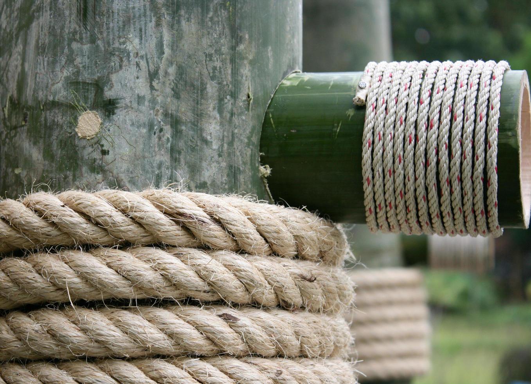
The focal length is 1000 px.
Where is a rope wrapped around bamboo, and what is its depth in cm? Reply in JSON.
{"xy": [389, 324], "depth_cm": 135.9}
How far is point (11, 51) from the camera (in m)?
0.758
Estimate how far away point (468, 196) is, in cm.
73.7
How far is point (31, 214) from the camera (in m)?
0.716
